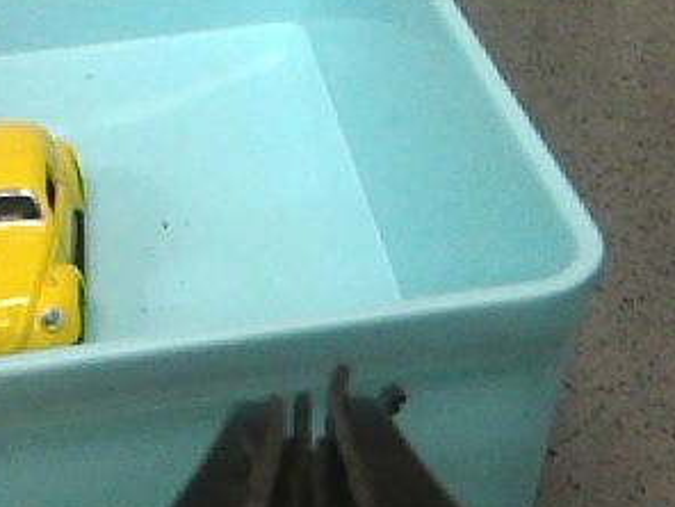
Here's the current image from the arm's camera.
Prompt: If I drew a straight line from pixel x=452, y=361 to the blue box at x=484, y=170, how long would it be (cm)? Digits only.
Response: 6.3

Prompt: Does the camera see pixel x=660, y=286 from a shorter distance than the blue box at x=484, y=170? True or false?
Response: False.

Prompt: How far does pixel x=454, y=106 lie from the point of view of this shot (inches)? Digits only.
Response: 10.2

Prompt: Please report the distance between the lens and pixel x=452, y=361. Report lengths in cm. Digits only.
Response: 19.0

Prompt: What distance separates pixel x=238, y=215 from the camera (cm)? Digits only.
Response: 37.2

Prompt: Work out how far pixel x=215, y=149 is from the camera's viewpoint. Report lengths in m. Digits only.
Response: 0.405

